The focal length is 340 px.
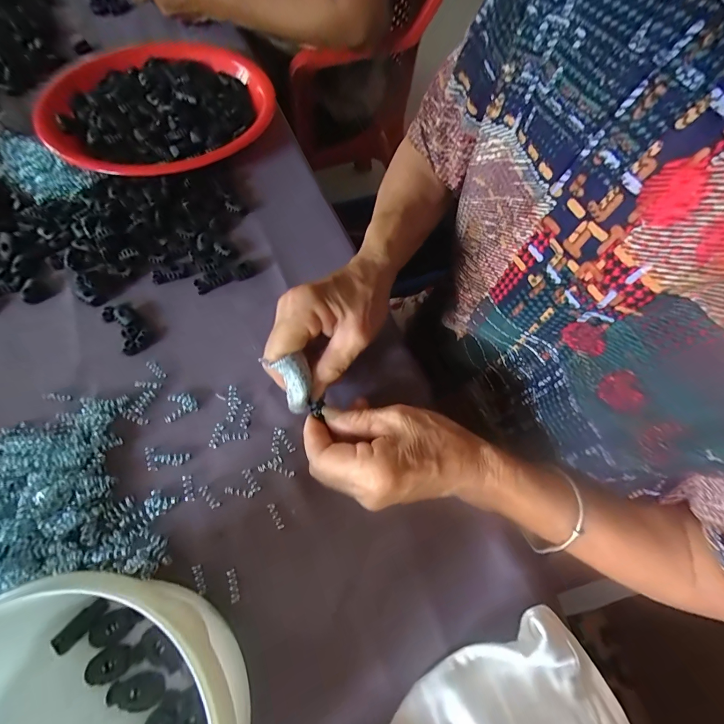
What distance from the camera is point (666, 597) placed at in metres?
0.213

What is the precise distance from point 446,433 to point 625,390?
0.328 ft

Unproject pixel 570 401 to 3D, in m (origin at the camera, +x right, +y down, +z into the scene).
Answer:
(0.135, 0.025, 0.221)

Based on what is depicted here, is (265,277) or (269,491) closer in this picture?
(269,491)

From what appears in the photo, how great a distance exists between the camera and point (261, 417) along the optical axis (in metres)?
0.273

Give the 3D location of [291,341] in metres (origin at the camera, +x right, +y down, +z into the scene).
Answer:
(-0.046, -0.014, 0.222)

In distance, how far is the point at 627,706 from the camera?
1.839ft

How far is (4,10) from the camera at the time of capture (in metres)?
0.466

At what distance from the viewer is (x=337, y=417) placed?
240mm

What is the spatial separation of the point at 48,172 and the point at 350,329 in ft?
1.233

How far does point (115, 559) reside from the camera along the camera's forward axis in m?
0.222

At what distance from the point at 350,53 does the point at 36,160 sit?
0.429 meters

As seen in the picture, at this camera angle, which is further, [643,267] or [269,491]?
[269,491]

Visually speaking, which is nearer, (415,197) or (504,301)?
(504,301)

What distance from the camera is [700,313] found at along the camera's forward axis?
14.9 cm

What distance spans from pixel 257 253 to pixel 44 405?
21.9 centimetres

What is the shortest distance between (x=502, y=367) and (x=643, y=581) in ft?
0.532

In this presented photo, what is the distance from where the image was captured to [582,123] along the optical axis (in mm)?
174

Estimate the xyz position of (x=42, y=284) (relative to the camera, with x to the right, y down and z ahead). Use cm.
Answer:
(-29.1, -7.0, 31.2)

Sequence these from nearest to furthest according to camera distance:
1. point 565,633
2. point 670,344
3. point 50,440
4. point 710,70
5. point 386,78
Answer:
point 710,70 → point 670,344 → point 565,633 → point 50,440 → point 386,78

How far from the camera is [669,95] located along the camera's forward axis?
0.139 metres

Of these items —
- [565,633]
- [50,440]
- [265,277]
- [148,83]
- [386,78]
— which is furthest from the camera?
[386,78]

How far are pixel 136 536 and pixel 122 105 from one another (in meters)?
0.457
